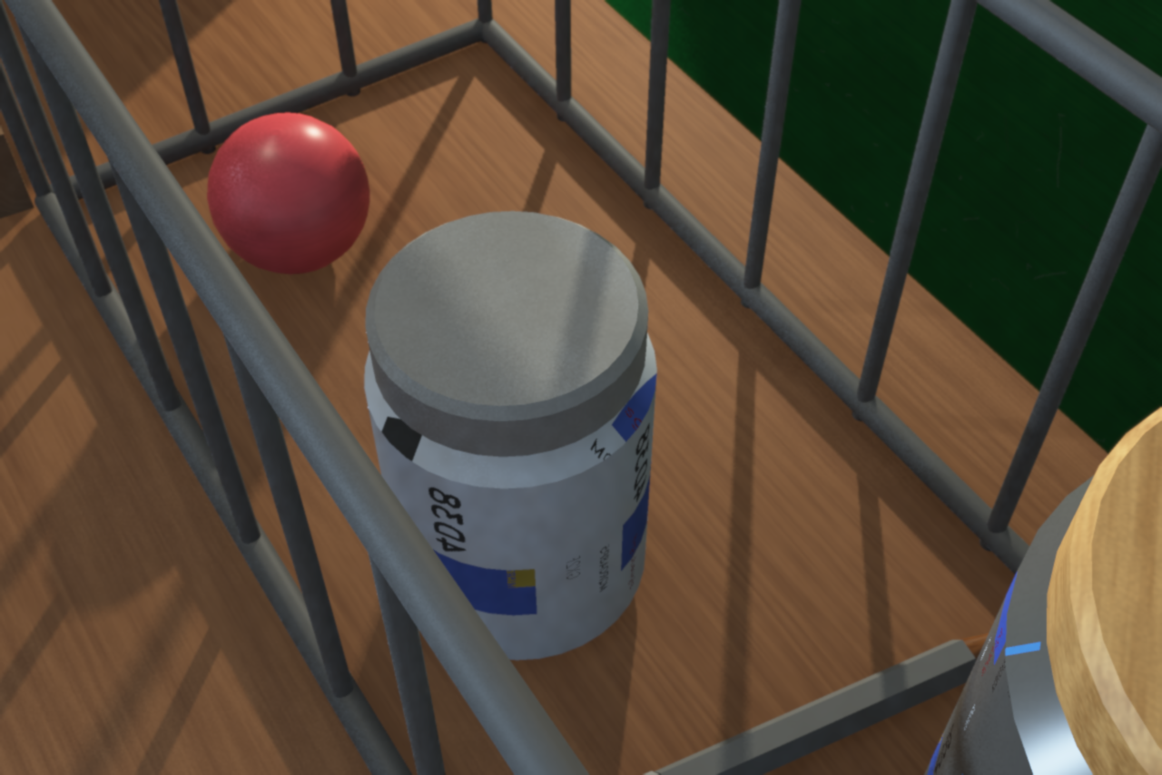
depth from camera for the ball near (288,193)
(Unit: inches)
14.6 in
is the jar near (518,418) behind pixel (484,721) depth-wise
Yes
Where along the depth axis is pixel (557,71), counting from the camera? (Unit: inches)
17.1 in
